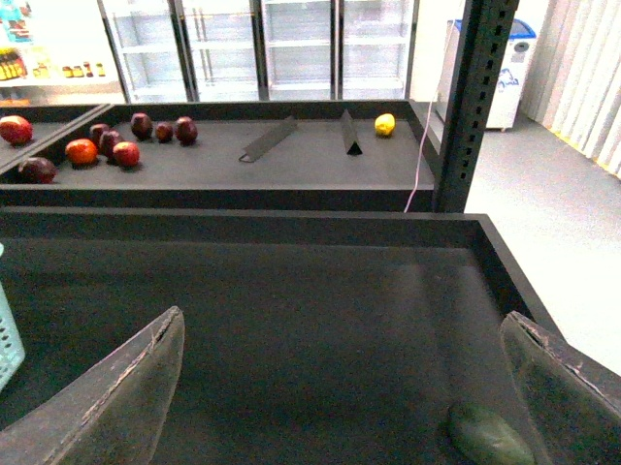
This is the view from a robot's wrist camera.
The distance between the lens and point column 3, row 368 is 0.52 metres.
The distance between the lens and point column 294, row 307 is 0.66 metres.
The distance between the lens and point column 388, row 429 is 0.47 metres.
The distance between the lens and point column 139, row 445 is 0.08 metres.
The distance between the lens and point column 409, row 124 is 1.43 metres.
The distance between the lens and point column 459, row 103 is 0.69 metres.
